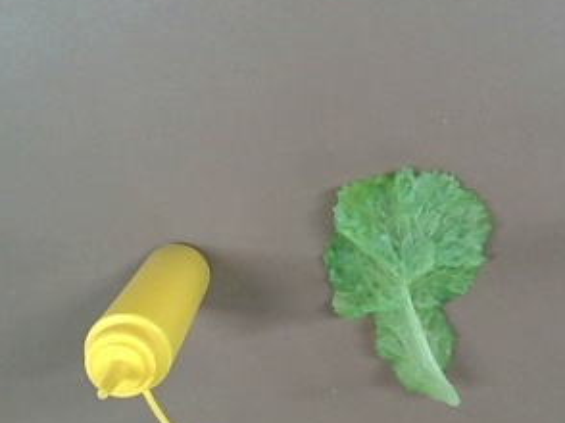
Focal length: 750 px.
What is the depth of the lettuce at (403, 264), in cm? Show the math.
Physical span ≈ 13.8 cm
Edges: (386, 361), (421, 172)
Apparent span = √((421 − 386)² + (361 − 172)²) = 192 px
Depth = focal length × physical span ÷ apparent span = 750 × 13.8 ÷ 192 = 53.9 cm
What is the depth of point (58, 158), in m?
0.51
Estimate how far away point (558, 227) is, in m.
0.53
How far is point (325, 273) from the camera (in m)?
0.54
